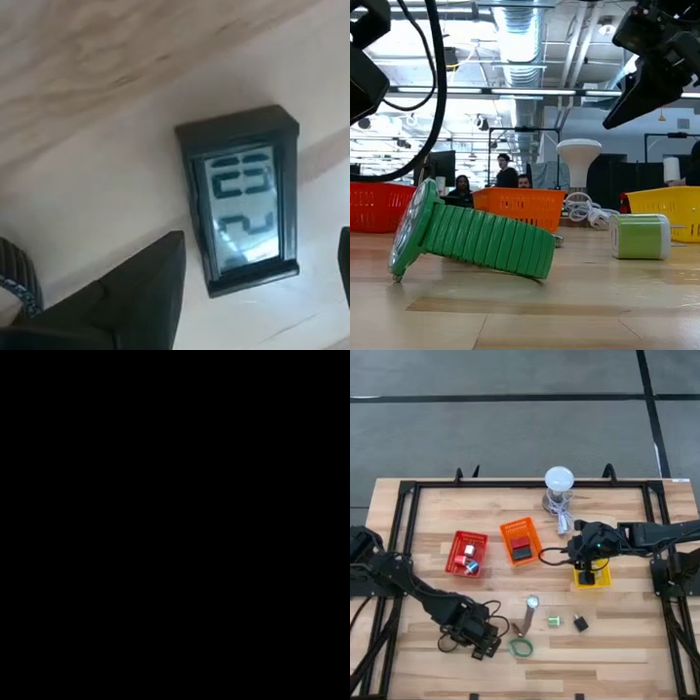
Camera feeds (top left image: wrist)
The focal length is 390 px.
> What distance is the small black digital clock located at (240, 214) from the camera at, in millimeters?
approx. 129mm
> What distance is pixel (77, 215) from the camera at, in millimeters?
approx. 133mm
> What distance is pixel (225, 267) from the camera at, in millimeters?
approx. 141mm
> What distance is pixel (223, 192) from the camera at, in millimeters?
approx. 124mm
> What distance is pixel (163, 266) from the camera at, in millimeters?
approx. 81mm
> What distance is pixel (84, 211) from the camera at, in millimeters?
approx. 133mm
